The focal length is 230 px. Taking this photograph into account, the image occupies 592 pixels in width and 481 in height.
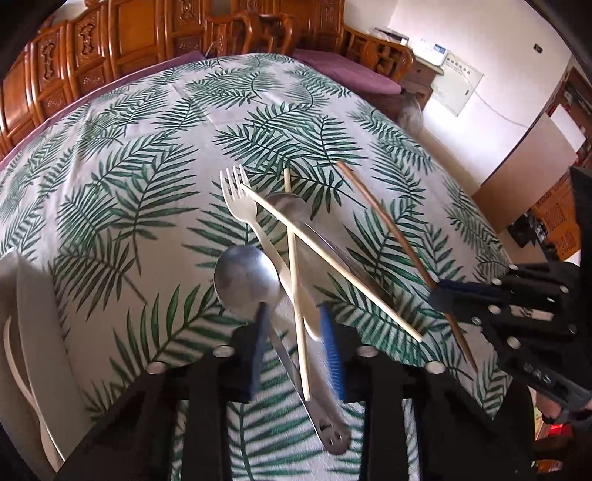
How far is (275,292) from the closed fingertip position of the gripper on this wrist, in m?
0.027

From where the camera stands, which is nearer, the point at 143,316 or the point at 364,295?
the point at 143,316

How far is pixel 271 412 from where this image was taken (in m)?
0.119

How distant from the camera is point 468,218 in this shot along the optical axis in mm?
252

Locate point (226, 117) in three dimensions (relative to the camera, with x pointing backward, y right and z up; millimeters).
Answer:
(-249, -89, 175)

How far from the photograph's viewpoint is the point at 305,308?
154 millimetres

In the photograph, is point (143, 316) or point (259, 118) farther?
point (259, 118)

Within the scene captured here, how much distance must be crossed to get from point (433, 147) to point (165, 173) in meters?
1.775

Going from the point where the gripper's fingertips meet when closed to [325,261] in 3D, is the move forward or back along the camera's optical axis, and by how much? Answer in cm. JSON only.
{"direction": "forward", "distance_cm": 4.7}

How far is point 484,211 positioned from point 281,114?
64.59 inches

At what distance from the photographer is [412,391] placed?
0.207 ft

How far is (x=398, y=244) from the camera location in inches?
7.90

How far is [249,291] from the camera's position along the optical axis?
0.477 ft

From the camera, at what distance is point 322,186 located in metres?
0.215

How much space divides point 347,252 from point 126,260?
0.182 m

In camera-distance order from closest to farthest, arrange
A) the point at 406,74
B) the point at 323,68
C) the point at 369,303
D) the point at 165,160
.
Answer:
the point at 369,303 < the point at 165,160 < the point at 323,68 < the point at 406,74

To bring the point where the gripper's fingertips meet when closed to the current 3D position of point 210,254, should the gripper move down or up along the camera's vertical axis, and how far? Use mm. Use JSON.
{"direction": "up", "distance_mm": 33}

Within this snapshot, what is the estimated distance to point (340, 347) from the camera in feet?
0.279

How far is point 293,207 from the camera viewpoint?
19.3 centimetres

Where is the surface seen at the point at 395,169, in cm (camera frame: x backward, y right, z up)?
(-25.6, 12.7, 10.4)

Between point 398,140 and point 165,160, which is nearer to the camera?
point 165,160

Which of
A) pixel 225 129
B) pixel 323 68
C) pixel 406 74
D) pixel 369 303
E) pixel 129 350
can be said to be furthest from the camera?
pixel 406 74

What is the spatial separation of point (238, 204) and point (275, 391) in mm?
147

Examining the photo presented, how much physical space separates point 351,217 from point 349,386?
6.33 inches

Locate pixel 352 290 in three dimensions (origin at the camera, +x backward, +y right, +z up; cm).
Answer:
(-17.0, 4.4, -3.0)

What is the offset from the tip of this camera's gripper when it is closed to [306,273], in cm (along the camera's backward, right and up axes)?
(-3.9, 0.8, 1.8)

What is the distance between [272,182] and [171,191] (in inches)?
3.76
